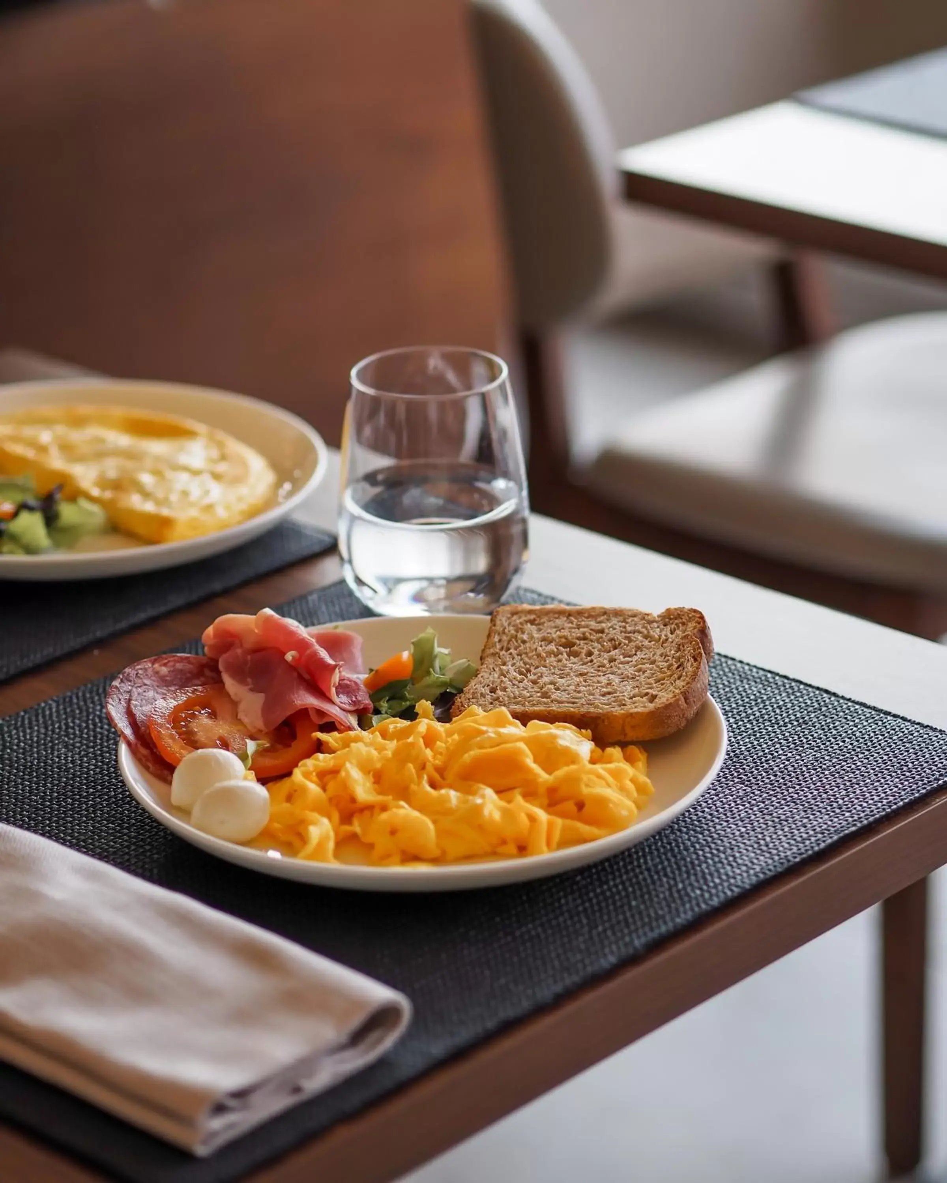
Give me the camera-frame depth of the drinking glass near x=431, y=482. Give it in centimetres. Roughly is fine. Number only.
120

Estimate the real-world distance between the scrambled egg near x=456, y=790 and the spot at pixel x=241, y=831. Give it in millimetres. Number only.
85

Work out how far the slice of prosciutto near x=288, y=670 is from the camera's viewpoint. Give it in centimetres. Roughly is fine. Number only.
109

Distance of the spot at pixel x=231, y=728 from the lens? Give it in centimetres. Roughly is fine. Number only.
108

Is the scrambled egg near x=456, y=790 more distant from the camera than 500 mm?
yes

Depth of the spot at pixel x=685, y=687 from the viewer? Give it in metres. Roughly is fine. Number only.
1.08

